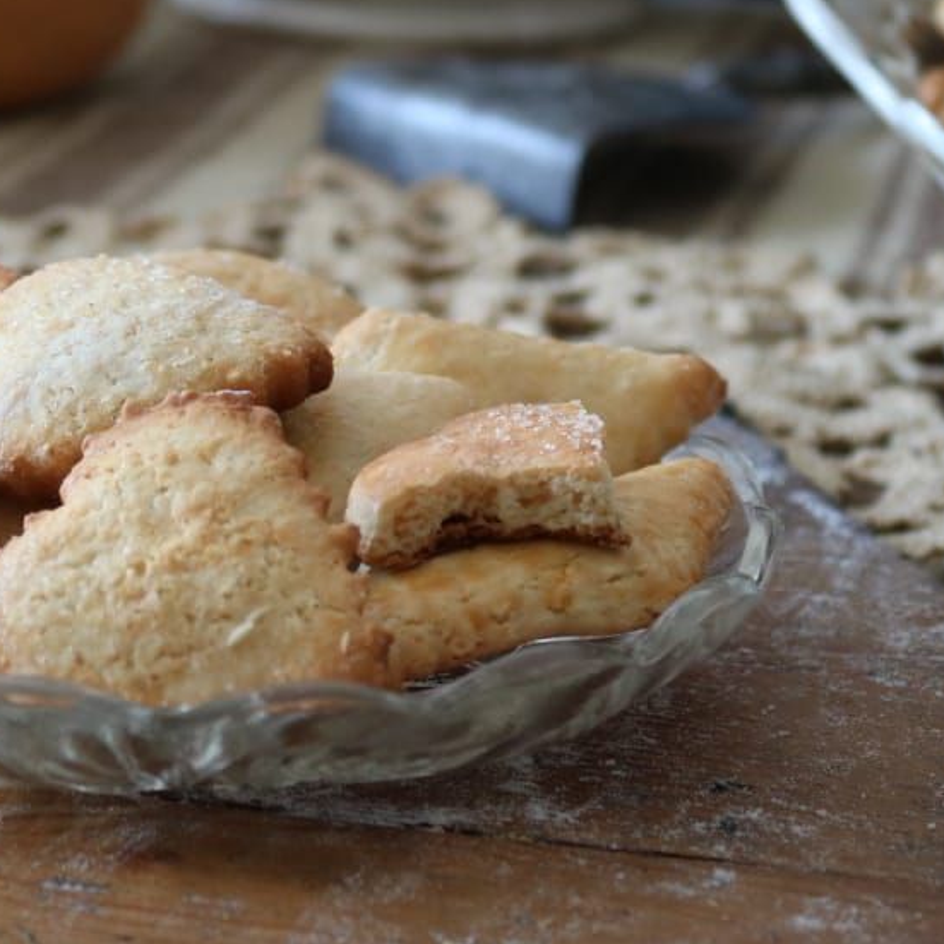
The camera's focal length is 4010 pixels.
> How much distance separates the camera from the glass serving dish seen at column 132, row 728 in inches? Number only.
25.2
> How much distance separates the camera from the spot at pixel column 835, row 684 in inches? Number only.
28.8
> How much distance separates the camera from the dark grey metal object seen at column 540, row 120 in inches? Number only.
41.4
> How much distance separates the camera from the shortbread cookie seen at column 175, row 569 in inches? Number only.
25.8
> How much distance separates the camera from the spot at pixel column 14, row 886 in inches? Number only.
25.7
